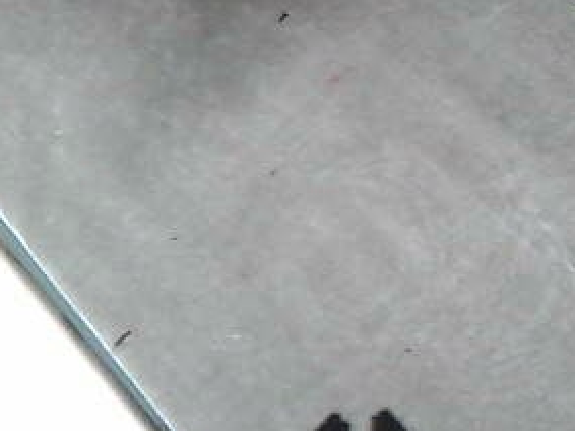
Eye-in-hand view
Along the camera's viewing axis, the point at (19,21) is 459 millimeters out.
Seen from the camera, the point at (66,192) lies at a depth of 412 millimeters.
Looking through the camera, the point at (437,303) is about 338 millimeters away.
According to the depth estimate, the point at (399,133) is 371 millimeters from the camera.
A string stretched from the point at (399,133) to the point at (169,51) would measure 120 millimeters.
